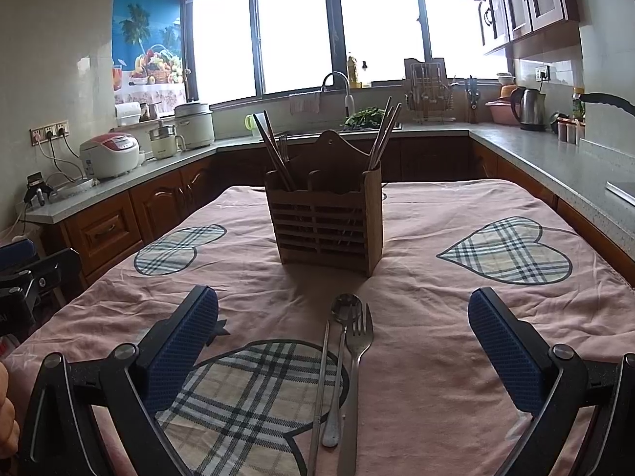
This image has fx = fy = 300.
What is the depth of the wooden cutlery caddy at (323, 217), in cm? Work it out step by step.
Actual size ≈ 18.9 cm
Endpoints: (322, 133), (325, 265)
Size in pixels = √((325 − 322)² + (265 − 133)²) = 132 px
Depth = focal length × actual size ÷ size in pixels = 300 × 18.9 ÷ 132 = 43.0 cm
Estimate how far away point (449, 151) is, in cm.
144.1
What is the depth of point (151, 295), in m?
0.359
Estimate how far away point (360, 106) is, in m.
1.986
